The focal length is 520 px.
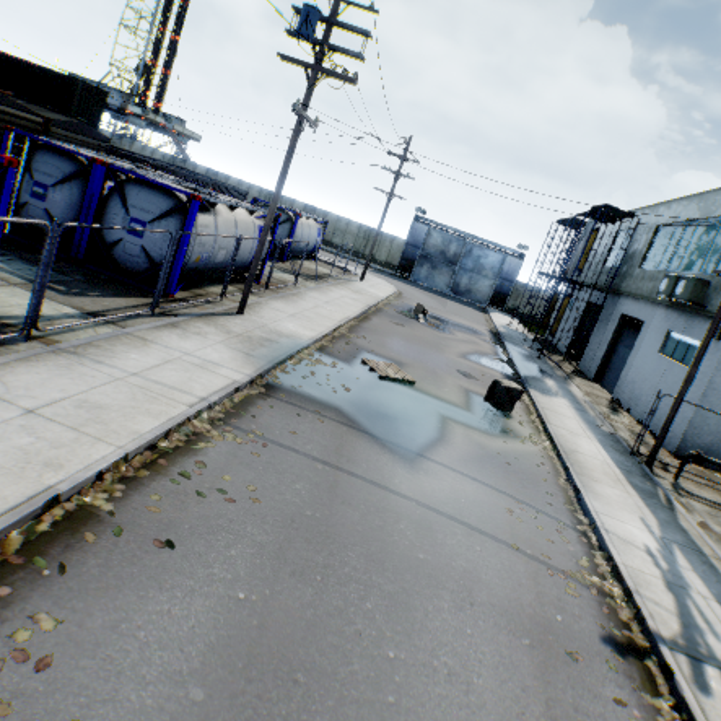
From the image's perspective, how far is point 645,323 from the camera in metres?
23.0

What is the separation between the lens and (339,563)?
6.88 metres

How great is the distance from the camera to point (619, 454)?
15364 mm

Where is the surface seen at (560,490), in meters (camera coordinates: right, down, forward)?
(4.54, 2.88, 11.70)

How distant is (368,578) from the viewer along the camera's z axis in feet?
22.3

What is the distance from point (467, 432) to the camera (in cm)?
1338

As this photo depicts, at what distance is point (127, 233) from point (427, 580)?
12579mm

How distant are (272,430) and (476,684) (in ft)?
17.8

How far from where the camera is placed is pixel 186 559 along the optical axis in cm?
613

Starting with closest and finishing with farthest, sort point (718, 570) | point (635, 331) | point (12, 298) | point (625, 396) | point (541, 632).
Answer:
point (541, 632) < point (718, 570) < point (12, 298) < point (625, 396) < point (635, 331)

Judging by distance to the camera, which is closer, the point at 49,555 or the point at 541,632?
the point at 49,555

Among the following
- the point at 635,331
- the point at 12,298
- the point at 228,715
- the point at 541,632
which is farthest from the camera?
the point at 635,331

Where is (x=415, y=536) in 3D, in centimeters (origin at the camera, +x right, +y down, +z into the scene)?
(87, 261, 805)

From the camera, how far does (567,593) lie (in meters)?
7.92

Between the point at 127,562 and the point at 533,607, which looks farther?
the point at 533,607

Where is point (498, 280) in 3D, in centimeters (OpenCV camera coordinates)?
(1386, -804, 5031)

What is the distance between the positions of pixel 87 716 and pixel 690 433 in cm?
1821

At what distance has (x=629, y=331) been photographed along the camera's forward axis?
25486mm

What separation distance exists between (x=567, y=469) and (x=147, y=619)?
10.3 meters

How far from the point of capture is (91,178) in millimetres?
14777

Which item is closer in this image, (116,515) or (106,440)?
(116,515)

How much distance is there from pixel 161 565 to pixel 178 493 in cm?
135

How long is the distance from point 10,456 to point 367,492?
16.1 feet
